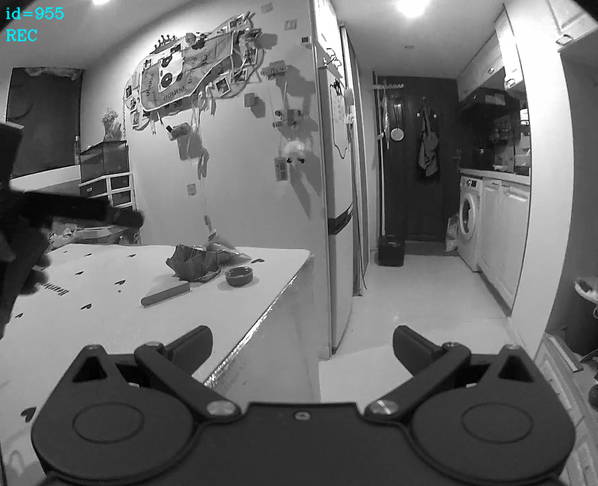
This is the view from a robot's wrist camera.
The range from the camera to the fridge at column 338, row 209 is 1.23 m.
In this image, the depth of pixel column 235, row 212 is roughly 1.27 m.
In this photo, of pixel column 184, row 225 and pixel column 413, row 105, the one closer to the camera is pixel column 184, row 225.
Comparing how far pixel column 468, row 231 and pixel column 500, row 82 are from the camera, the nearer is pixel column 500, row 82.
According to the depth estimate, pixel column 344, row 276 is 1.50 m from the camera.
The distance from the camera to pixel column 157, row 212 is 1.42 m.
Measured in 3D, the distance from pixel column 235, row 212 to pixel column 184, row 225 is 0.35 m.
